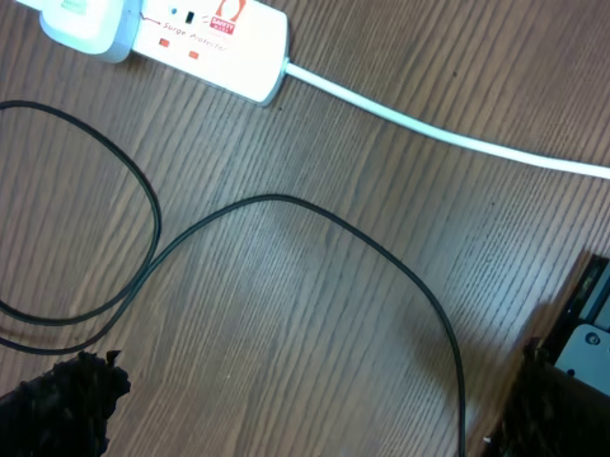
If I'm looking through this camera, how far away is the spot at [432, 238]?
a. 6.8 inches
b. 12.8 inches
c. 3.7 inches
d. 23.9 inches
b
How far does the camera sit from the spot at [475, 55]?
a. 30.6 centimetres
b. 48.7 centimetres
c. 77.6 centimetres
a
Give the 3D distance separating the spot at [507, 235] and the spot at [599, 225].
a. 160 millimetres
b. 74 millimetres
b
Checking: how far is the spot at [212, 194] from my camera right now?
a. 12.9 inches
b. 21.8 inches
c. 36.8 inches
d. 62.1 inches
a
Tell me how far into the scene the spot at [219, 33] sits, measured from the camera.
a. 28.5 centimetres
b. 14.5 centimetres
a
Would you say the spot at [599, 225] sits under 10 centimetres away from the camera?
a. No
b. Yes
a
